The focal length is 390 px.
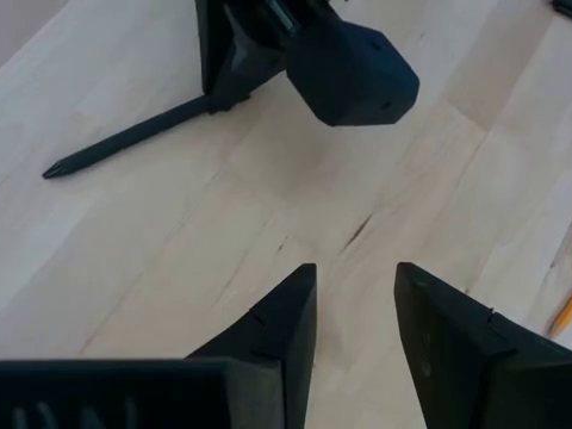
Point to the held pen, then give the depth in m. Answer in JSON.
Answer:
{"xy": [131, 137], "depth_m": 0.248}

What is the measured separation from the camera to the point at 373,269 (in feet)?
0.840

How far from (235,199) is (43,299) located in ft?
0.402

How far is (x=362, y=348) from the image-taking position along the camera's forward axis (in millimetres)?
247

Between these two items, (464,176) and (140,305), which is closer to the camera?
(140,305)

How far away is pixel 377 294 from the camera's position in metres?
0.254

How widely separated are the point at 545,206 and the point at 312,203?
7.21 inches

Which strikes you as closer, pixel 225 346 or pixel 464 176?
pixel 225 346

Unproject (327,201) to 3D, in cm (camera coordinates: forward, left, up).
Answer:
(25.9, -2.8, 0.8)

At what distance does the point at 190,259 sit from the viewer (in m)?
0.243

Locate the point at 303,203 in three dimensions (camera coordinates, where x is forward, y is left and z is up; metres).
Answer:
(0.257, -0.012, 0.008)

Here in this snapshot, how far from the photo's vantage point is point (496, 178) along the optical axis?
27.8 cm

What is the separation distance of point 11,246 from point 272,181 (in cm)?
15.5

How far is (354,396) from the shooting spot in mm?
242

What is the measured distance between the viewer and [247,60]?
220 mm

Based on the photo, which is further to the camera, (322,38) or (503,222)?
(503,222)

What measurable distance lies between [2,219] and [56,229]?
0.094 feet

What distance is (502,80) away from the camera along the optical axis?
0.959 ft
